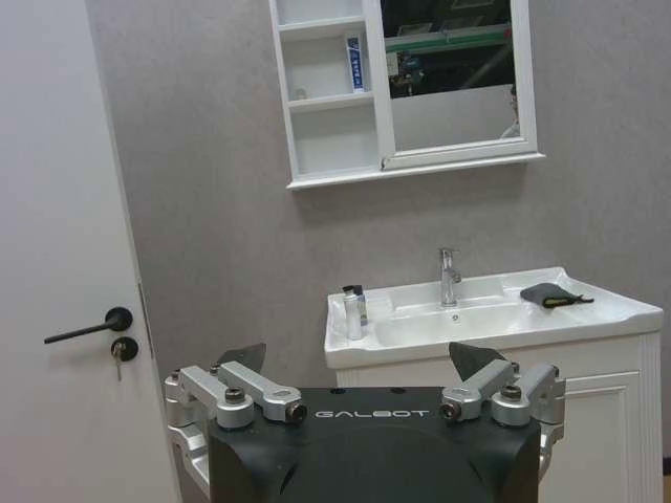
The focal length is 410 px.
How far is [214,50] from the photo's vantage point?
50.63 inches

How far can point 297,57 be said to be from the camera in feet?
4.186

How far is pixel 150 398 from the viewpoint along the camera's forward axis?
870 mm

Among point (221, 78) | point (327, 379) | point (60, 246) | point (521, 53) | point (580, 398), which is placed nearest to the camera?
point (60, 246)

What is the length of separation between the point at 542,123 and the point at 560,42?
25.0 cm

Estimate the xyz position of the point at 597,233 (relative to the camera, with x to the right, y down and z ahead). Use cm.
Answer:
(86.9, -8.0, 137.1)

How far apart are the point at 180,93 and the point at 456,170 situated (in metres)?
0.917

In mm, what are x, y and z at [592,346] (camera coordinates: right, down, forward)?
(587, 205, 940)

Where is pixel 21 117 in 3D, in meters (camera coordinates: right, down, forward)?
(-0.591, -0.261, 0.766)

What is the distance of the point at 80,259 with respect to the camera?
0.814 m

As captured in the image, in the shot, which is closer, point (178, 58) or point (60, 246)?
point (60, 246)

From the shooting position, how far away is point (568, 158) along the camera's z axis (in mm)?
1336

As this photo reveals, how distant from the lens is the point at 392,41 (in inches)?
47.90

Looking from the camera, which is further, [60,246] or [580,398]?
[580,398]

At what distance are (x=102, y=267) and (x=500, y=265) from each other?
1.166 metres

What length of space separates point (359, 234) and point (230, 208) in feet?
1.420

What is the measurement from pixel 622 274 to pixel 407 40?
1048 mm

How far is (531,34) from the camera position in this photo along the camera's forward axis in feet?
4.198

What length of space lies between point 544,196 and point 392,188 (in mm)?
503

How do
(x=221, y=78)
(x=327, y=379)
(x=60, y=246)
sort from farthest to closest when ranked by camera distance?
(x=327, y=379), (x=221, y=78), (x=60, y=246)

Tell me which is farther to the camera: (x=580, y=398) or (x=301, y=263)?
(x=301, y=263)

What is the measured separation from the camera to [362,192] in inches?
53.19

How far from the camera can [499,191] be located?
4.434 feet
